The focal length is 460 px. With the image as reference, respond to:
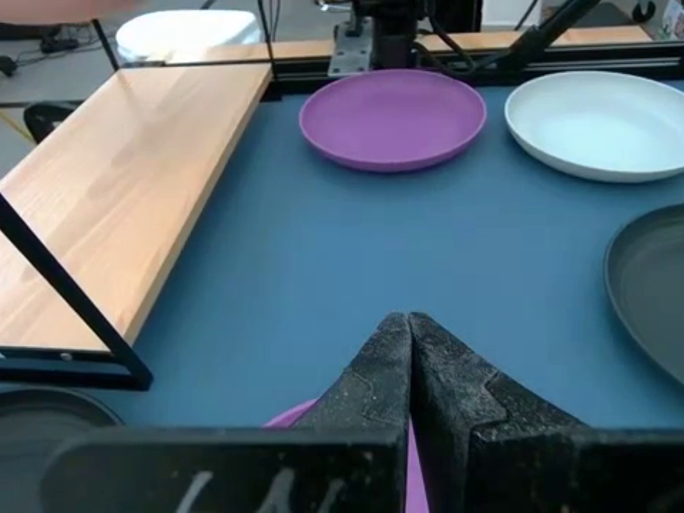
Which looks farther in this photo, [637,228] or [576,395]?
[637,228]

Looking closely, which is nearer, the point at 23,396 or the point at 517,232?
the point at 23,396

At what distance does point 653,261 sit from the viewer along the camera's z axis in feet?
1.11

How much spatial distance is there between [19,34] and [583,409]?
15.026 ft

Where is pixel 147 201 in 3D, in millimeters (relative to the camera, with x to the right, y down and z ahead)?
(-160, -45, 388)

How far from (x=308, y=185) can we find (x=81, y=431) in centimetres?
27.4

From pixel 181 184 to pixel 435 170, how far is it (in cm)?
23.6

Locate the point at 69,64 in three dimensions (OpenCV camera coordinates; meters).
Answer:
(-1.886, -1.328, 3.285)

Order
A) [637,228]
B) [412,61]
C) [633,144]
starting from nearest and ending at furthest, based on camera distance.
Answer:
[637,228], [633,144], [412,61]

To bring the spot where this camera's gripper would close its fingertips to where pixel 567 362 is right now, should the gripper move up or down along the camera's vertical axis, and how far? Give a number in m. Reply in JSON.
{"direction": "down", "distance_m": 0.049}

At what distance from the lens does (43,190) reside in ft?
1.34

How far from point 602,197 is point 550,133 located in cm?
10.5

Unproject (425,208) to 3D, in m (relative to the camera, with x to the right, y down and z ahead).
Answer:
(0.076, -0.043, 0.414)

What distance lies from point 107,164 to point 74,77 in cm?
327.6

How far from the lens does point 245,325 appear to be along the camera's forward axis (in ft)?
1.13

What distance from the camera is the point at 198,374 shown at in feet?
1.04

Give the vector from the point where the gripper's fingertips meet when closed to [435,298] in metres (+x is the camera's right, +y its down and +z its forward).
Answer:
(0.054, 0.011, 0.233)

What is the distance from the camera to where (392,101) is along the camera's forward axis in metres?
0.54

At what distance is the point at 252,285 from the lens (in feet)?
1.22

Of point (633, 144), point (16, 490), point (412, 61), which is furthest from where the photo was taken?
point (412, 61)

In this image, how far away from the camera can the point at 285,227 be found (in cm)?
41.6

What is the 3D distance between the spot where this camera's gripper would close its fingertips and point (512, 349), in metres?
0.22

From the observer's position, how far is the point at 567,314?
0.32 meters

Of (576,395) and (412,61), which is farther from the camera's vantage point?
(412,61)

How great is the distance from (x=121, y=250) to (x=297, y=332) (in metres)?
0.14

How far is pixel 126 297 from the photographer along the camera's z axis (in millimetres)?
314

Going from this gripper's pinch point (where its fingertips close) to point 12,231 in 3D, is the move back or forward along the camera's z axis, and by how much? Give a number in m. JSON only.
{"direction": "forward", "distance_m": 0.098}
